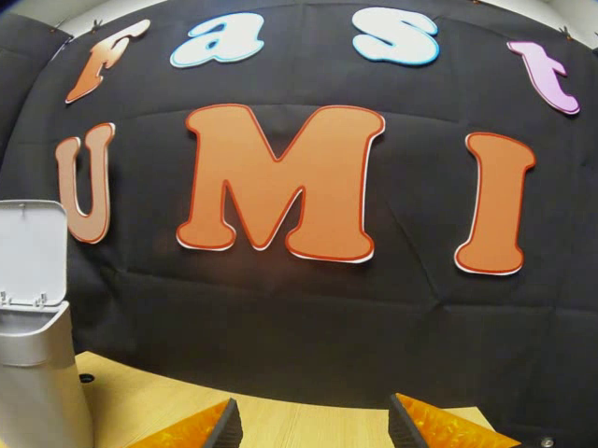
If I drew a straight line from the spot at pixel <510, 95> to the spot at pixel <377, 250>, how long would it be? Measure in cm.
49.2 cm

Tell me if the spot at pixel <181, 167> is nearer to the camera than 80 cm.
Yes

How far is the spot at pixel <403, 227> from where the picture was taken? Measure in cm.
48.4 cm

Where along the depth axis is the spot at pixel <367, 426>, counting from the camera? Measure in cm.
46.7 cm

